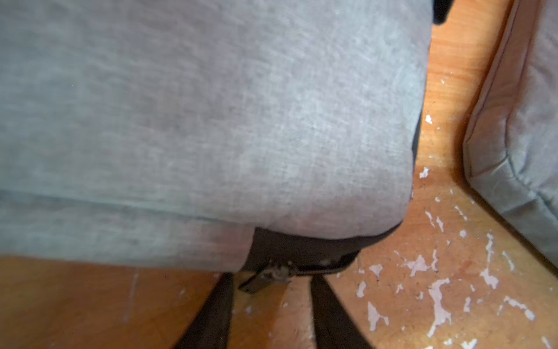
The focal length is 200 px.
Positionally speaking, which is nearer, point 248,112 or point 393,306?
point 248,112

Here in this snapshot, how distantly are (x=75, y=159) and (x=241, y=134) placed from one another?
0.045 metres

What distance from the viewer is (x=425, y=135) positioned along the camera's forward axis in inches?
6.02

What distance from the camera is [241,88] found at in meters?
0.065

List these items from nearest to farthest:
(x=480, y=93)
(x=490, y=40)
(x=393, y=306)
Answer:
(x=393, y=306) → (x=480, y=93) → (x=490, y=40)

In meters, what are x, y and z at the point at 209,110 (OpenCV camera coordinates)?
(-0.020, -0.018, 0.061)

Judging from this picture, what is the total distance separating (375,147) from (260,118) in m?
0.052

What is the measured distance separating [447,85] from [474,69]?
0.153 ft

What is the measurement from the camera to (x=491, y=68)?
0.619 feet

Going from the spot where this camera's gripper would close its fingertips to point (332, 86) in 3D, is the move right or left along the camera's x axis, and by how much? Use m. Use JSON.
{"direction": "right", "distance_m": 0.022}

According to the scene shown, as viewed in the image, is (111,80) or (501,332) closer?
(111,80)

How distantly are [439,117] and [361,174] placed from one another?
137mm

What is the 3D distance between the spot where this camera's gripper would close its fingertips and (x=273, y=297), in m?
0.012

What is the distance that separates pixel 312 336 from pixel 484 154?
161mm

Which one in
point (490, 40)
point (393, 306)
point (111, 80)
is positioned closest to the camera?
point (111, 80)

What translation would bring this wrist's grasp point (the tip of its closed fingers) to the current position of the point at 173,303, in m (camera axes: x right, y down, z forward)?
(-0.048, 0.006, -0.004)

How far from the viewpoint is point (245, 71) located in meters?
0.065

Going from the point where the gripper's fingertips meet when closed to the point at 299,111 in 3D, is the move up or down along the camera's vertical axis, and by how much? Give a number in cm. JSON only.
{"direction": "up", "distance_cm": 7.2}

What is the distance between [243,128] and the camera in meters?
0.064

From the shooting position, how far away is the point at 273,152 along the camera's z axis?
66mm

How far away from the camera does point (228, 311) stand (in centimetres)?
8.3

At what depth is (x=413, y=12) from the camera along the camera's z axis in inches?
3.64

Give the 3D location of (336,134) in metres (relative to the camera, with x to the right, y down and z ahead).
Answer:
(0.024, -0.014, 0.077)

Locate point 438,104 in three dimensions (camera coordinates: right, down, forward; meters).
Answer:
(0.138, -0.054, 0.164)

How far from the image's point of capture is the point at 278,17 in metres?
0.069

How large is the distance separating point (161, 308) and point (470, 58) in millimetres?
308

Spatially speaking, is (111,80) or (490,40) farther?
(490,40)
